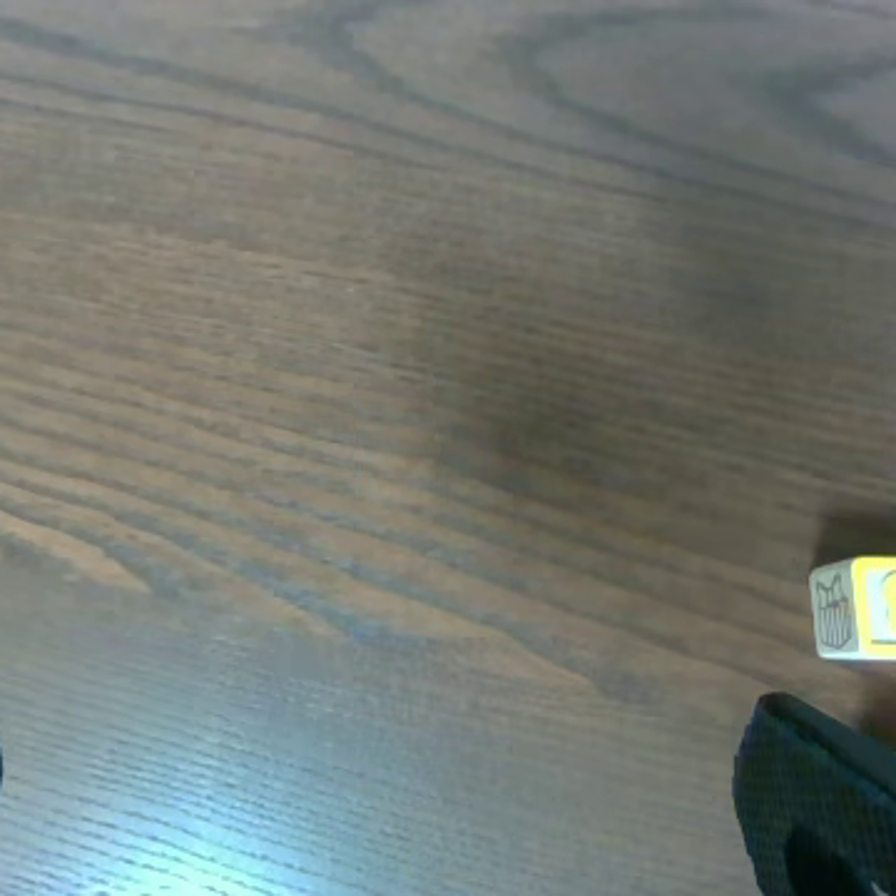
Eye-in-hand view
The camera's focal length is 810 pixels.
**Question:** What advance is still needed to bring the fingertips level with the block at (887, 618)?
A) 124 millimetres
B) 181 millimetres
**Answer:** A) 124 millimetres

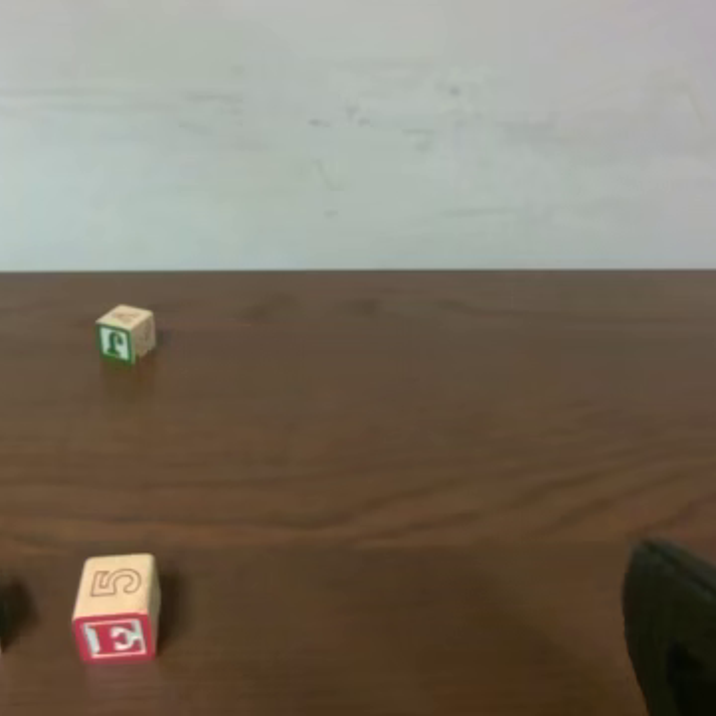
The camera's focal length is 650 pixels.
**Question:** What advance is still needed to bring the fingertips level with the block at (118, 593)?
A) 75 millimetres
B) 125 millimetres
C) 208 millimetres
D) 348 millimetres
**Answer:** B) 125 millimetres

